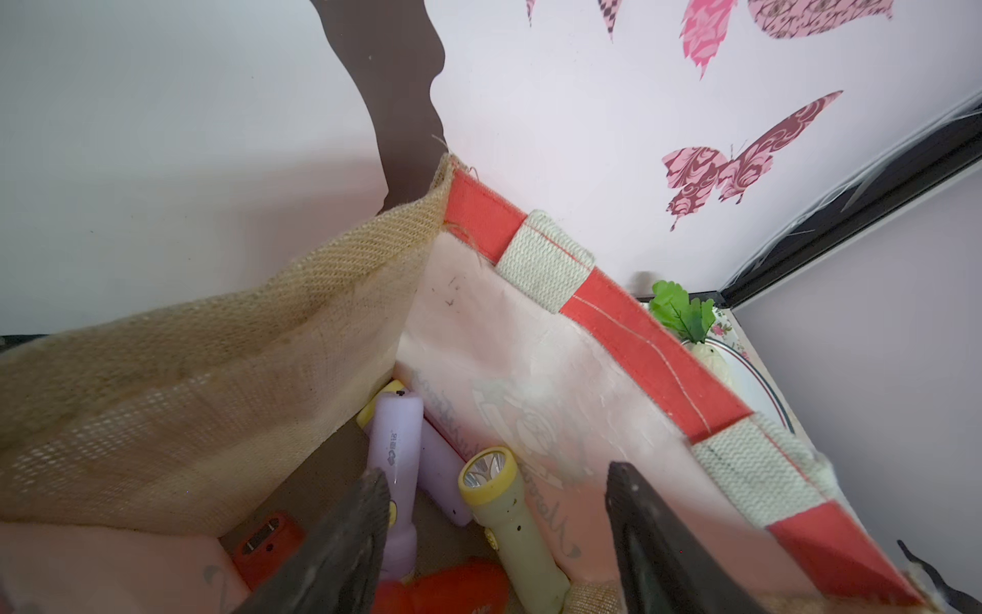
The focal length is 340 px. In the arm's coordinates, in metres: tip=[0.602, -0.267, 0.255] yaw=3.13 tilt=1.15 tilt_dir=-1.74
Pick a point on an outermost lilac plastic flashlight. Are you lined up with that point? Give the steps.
Outermost lilac plastic flashlight: at (397, 425)
Spot straight below the gripper: (405, 539)
Error right in the image ≈ -0.019 m
Error up in the image ≈ 0.067 m
Image right, in the arm's axes = (cos(yaw), sin(yaw)) = (cos(3.13), sin(3.13)) = (-1.000, 0.012)
Image up, in the arm's axes = (-sin(yaw), cos(yaw)) = (-0.012, -1.000)
Move = error right × image right + error up × image up = -0.019 × (-1.000, 0.012) + 0.067 × (-0.012, -1.000) = (0.018, -0.067) m
Target = tip + move = (0.602, -0.267) + (0.018, -0.067) = (0.620, -0.334) m
Length of the move = √(0.018² + (-0.067)²) = 0.069 m
Lined up (within 0.02 m)? 0.069 ≥ 0.02, so no
